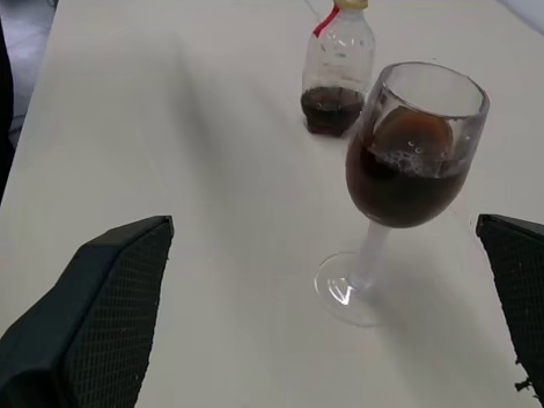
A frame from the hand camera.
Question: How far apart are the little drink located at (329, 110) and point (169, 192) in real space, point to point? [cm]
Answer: Approximately 18.2 cm.

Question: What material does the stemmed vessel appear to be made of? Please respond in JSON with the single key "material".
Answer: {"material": "clear glass or plastic"}

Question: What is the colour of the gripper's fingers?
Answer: Black

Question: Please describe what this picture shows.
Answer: A stemmed glass containing a dark liquid stands on a pale tabletop between two dark gripper fingers, with a small clear bottle of dark liquid behind it.

